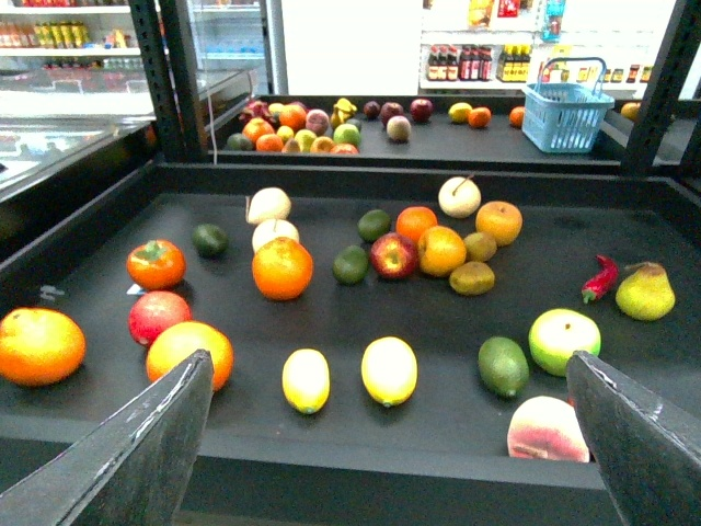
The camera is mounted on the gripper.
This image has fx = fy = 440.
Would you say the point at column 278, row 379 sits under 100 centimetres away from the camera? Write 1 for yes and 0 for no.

1

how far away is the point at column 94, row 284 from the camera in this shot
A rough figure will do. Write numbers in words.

seventy-six centimetres

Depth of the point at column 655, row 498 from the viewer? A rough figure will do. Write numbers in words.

eight centimetres

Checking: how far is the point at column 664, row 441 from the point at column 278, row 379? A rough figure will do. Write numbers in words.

fifty-five centimetres

